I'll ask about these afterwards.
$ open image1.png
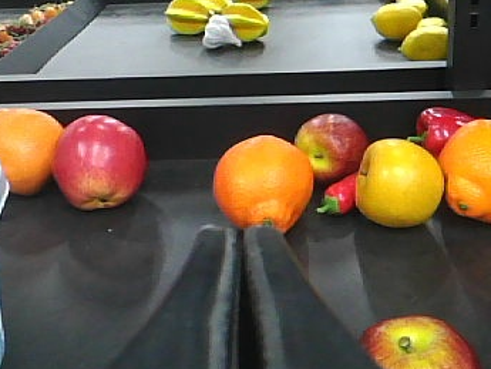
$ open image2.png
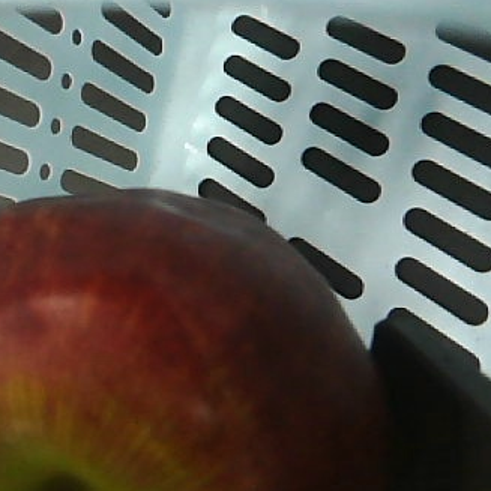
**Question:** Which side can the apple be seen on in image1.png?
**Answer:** Right

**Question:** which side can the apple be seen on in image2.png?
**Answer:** Left

